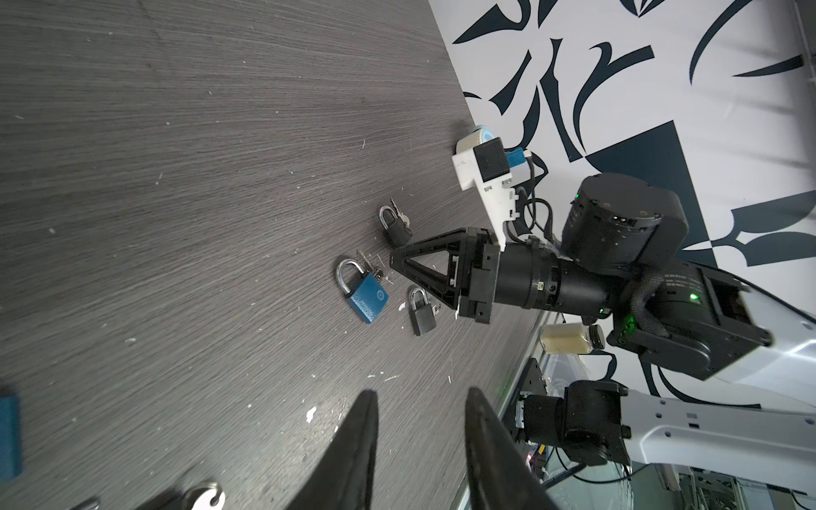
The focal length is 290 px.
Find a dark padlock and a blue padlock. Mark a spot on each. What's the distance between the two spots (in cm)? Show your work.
Dark padlock: at (398, 230), depth: about 34.3 cm
Blue padlock: at (366, 300), depth: about 28.8 cm
Difference in the image plane: about 7.3 cm
Depth difference = 34.3 - 28.8 = 5.5 cm
Straight-line distance = sqrt(difference in the image plane^2 + depth difference^2) = sqrt(7.3^2 + 5.5^2) = 9.1 cm
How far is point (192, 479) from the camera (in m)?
0.179
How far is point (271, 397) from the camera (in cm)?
22.0
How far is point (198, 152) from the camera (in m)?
0.222
